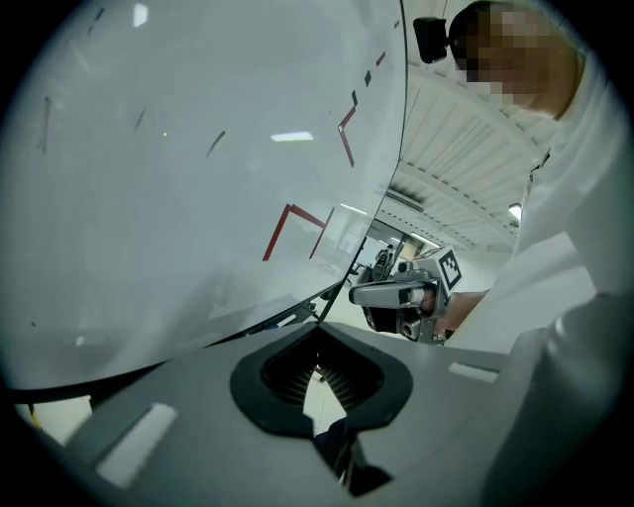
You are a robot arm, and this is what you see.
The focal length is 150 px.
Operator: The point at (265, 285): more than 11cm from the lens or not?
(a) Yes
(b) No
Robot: (a)
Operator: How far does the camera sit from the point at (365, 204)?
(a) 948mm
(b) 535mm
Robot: (b)
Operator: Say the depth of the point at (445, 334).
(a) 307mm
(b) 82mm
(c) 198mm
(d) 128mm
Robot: (c)
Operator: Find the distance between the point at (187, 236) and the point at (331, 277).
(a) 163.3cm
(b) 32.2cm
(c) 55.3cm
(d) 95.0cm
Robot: (c)
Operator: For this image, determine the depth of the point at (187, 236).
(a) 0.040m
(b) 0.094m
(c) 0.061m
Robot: (b)
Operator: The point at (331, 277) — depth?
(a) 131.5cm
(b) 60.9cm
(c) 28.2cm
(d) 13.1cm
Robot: (b)
